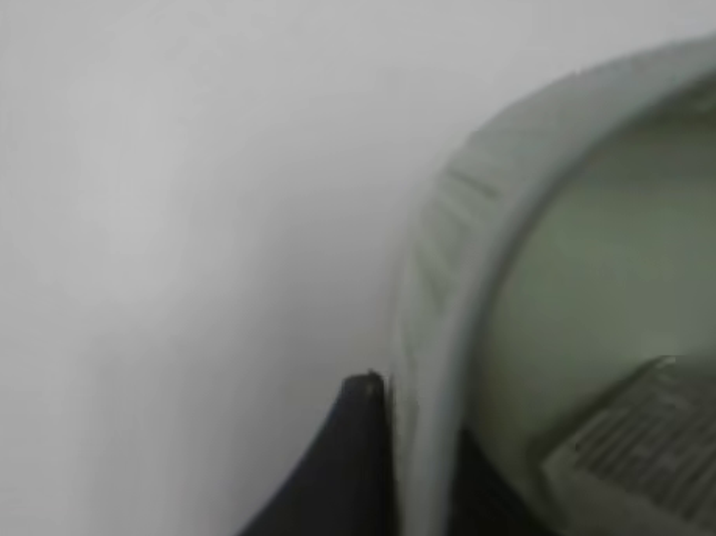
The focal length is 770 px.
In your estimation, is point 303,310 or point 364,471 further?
point 303,310

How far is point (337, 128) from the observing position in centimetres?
21.3

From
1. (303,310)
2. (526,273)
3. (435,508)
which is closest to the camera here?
(435,508)

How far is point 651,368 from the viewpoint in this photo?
0.187 m

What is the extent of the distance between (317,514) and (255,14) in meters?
0.158

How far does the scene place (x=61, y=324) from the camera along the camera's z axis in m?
0.204

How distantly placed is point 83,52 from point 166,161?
0.112 ft

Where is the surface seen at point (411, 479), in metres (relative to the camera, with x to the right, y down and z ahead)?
(0.007, 0.026, 0.096)

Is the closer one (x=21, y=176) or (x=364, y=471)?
(x=364, y=471)

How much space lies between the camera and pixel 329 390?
22.0cm

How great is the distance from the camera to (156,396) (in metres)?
0.211

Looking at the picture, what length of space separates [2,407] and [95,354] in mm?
26

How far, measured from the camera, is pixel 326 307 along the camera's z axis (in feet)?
0.714

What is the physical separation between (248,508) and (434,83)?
0.131 metres

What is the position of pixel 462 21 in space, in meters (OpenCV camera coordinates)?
(0.030, -0.071, 0.216)

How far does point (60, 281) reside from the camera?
0.203 metres

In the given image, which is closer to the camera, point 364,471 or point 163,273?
point 364,471

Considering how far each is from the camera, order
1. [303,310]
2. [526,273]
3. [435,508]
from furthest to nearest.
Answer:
[303,310], [526,273], [435,508]

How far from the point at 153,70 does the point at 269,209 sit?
47 mm

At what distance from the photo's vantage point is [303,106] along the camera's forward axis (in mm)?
210

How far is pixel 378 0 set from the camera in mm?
211

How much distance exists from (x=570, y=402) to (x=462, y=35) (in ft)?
0.348

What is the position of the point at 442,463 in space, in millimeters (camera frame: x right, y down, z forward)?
(10, 23, 91)
